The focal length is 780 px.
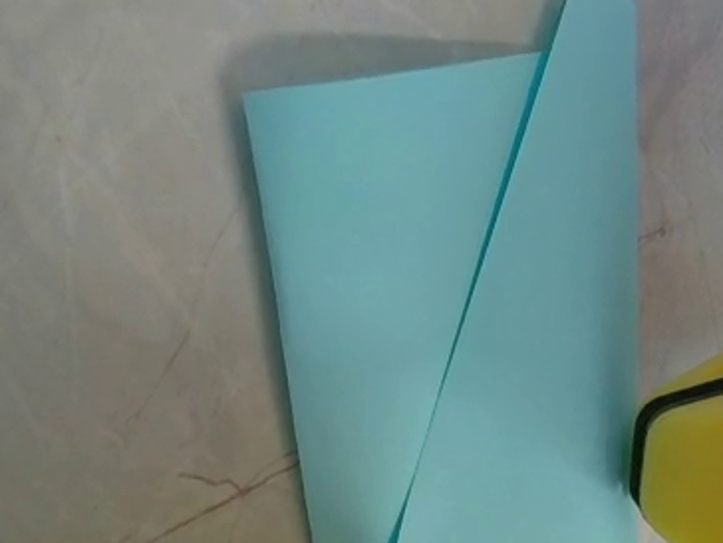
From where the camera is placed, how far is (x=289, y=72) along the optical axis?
3.19 inches

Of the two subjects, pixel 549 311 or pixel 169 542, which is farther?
pixel 549 311

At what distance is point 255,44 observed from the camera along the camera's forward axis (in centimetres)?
7.8

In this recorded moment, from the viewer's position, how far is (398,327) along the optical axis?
91 millimetres

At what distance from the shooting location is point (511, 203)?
0.341 ft

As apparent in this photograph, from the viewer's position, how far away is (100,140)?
0.221ft

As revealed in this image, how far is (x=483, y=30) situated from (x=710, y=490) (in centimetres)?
6.3

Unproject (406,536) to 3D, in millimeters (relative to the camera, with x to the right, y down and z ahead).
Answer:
(6, 33, 94)

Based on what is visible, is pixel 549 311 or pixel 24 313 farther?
pixel 549 311

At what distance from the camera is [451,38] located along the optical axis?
98 millimetres

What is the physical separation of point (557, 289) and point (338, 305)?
3.9cm

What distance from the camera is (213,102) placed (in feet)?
0.246

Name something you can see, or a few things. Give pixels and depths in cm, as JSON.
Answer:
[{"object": "paper plane", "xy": [447, 341], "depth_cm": 9.7}]

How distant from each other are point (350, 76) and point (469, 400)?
1.67 inches

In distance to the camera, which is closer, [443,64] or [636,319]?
[443,64]

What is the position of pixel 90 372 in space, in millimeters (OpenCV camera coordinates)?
(-23, 9, 67)

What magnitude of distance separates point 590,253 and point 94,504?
0.078 meters

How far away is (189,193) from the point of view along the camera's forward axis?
2.89 inches
